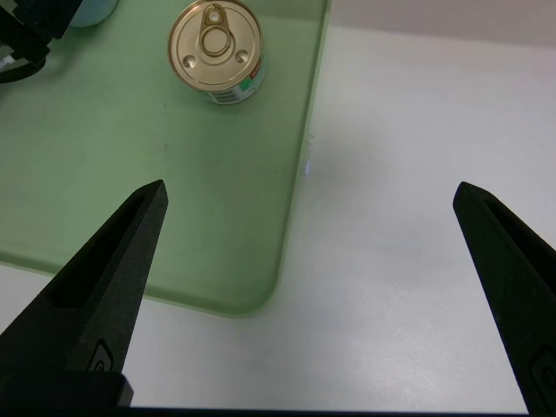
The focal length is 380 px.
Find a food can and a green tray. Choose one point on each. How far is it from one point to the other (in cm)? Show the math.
Food can: pixel (215, 39), depth ≈ 25.6 cm
Green tray: pixel (63, 138), depth ≈ 30.8 cm
Gap across the image ≈ 14.6 cm
Depth gap = 30.8 − 25.6 = 5.2 cm
Total distance = √(gap across the image² + depth gap²) = √(14.6² + 5.2²) = 15.5 cm
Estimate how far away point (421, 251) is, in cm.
26.5
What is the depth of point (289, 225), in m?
0.28
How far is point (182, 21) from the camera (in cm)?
25.8
